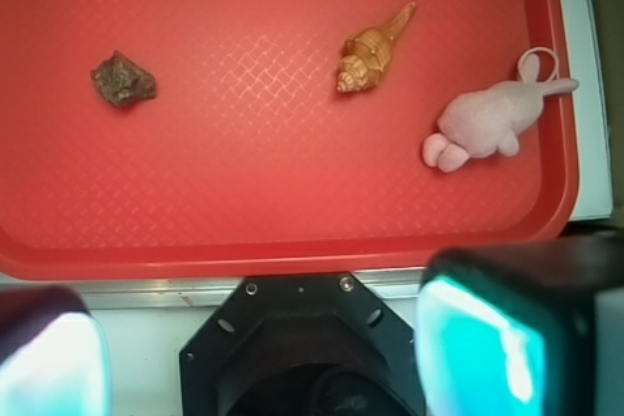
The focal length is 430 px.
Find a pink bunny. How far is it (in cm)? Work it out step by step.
Pixel: (492, 115)
Endpoints: (469, 93), (518, 138)
Size in pixels = sqrt((518 - 469)^2 + (138 - 93)^2) = 67 px
Real size ≈ 4.1 cm
Distance from the camera = focal length * real size / size in pixels = 430 * 4.1 / 67 = 26.3 cm
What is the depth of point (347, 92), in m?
0.291
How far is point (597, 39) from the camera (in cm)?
30.2
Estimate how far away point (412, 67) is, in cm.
29.3
